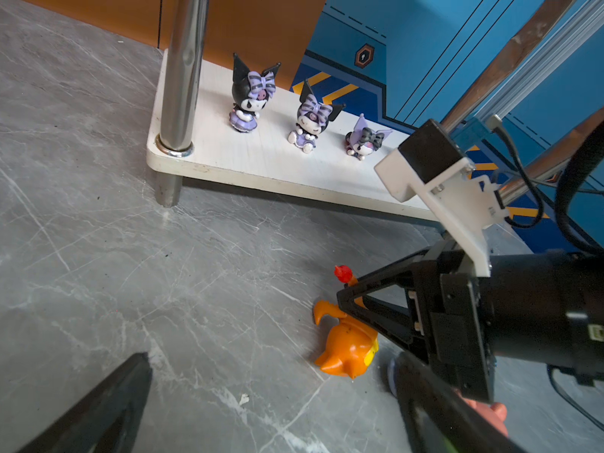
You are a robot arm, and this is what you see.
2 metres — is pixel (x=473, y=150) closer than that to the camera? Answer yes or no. Yes.
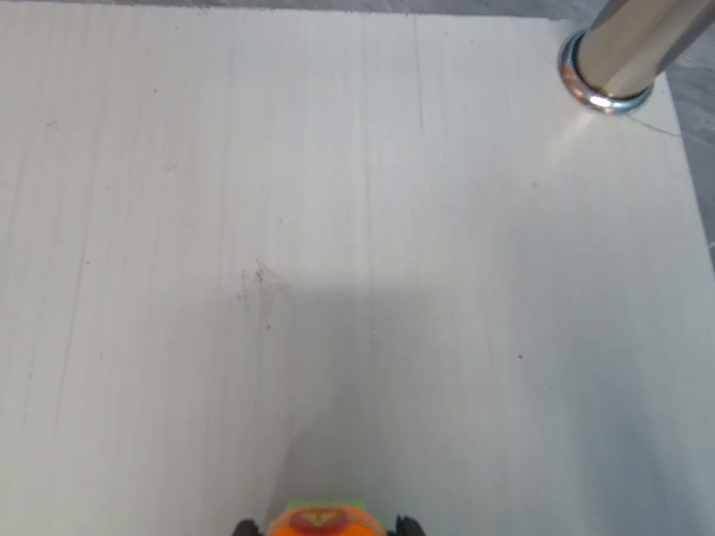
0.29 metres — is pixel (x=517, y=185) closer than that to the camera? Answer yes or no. Yes.
